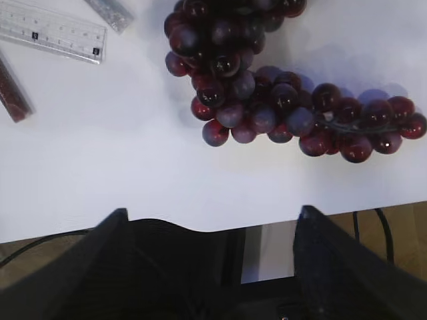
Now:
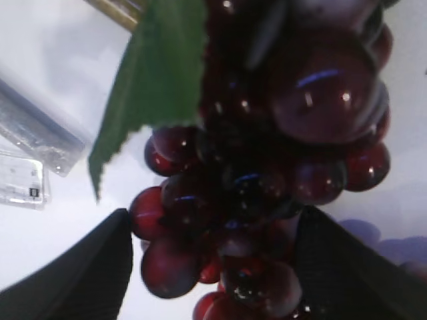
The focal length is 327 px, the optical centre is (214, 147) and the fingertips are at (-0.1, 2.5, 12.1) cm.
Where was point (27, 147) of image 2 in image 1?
[102, 11]
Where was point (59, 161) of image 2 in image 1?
[118, 22]
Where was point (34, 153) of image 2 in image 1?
[105, 16]
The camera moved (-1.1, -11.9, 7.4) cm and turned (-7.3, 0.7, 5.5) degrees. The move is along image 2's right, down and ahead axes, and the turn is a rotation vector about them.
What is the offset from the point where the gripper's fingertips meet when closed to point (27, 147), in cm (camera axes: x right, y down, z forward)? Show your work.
In image 1: (102, 11)
Lens distortion: small
Without the rotation = (102, 11) rotated by (7.3, -0.7, -5.5) degrees = (75, -29)
Parallax in y = -29 - 147 = -176 px
Pixels from centre = -29 - 147 = -176 px
Depth = (focal length * move down - pixels from centre * move ahead) / parallax = (327 * (-11.9) - (-176) * 7.4) / (-176) = (-3891.3 - (-1302.4)) / (-176) = -2588.9 / (-176) = 14.7 cm
Right of the camera = (x - centre x) * depth / focal length = (27 - 214) * 14.7 / 327 = -8.4 cm
Down from the camera = (y - centre y) * depth / focal length = (147 - 147) * 14.7 / 327 = 0.0 cm
Offset = (right, down, depth) - fingertips = (-8.4, 0.0, 14.7) - (-0.1, 2.5, 12.1) = (-8.3, -2.5, 2.6) cm
Would closing now pinch that exact spot? no
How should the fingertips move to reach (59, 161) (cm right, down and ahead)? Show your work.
In image 1: (118, 22)
Lens distortion: small
Without the rotation = (118, 22) rotated by (7.3, -0.7, -5.5) degrees = (94, -18)
Parallax in y = -18 - 161 = -179 px
Pixels from centre = -18 - 147 = -165 px
Depth = (focal length * move down - pixels from centre * move ahead) / parallax = (327 * (-11.9) - (-165) * 7.4) / (-179) = (-3891.3 - (-1221)) / (-179) = -2670.3 / (-179) = 14.9 cm
Right of the camera = (x - centre x) * depth / focal length = (59 - 214) * 14.9 / 327 = -7.1 cm
Down from the camera = (y - centre y) * depth / focal length = (161 - 147) * 14.9 / 327 = 0.6 cm
Offset = (right, down, depth) - fingertips = (-7.1, 0.6, 14.9) - (-0.1, 2.5, 12.1) = (-7.0, -1.9, 2.8) cm
Would closing now pinch that exact spot? no
